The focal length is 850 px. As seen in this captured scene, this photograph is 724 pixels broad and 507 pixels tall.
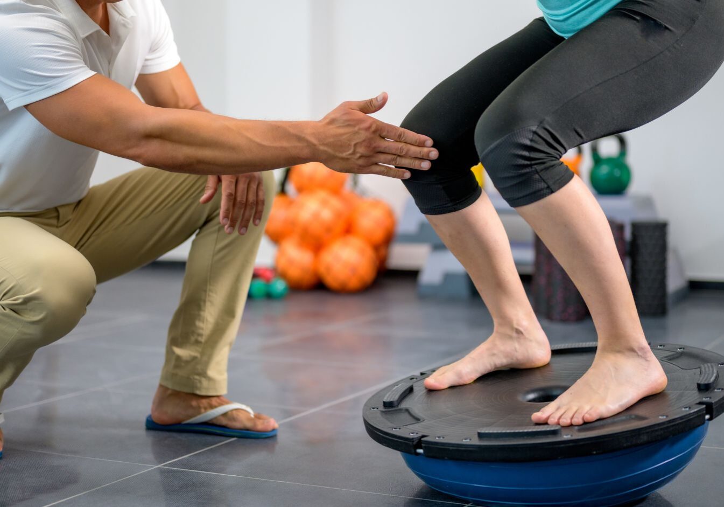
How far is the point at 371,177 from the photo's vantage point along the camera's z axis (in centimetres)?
477

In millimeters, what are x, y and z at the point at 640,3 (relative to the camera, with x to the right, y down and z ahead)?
(438, -393, 1338)

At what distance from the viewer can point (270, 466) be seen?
1.65 meters

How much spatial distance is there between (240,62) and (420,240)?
1.55 m

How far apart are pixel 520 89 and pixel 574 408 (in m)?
0.50

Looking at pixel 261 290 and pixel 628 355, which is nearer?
pixel 628 355

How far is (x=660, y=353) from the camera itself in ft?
5.31

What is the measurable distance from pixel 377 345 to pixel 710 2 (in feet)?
5.80

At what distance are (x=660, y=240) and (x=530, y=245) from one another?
2.29ft

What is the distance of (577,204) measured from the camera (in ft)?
4.27

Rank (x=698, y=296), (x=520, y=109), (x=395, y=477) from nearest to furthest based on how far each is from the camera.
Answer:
(x=520, y=109) < (x=395, y=477) < (x=698, y=296)

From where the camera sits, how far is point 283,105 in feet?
15.4

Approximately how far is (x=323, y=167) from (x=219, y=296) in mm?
2412

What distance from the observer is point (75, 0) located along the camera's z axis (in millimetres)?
1658

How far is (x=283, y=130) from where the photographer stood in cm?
145

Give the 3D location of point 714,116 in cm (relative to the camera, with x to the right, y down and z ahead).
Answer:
(164, -64, 395)

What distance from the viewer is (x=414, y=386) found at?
163 centimetres

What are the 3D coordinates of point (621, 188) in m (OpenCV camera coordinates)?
(1.14, -0.28, 3.73)

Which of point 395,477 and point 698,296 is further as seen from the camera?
point 698,296

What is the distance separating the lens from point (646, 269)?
3.38 m

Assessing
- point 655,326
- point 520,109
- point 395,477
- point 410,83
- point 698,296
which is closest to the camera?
point 520,109

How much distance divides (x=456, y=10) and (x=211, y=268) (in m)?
3.00

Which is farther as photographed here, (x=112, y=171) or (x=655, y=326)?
(x=112, y=171)
